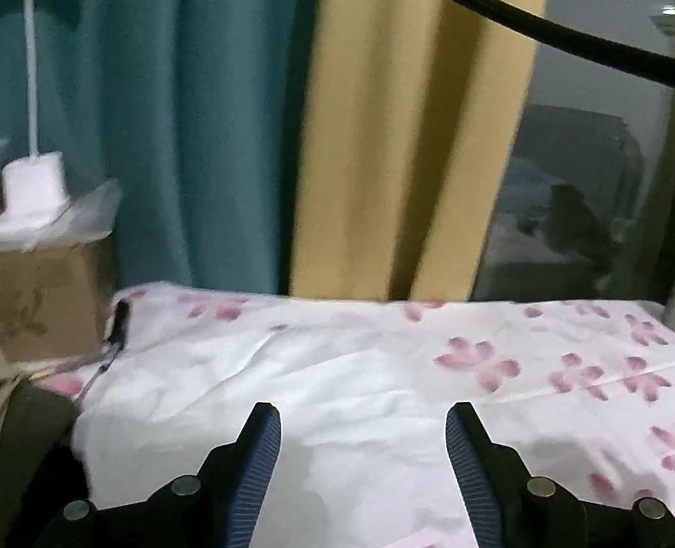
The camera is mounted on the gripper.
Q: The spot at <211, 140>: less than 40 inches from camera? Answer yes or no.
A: yes
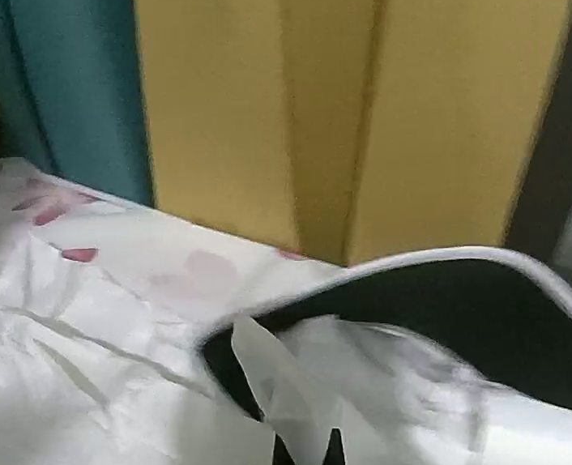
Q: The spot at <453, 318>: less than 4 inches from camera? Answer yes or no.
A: no
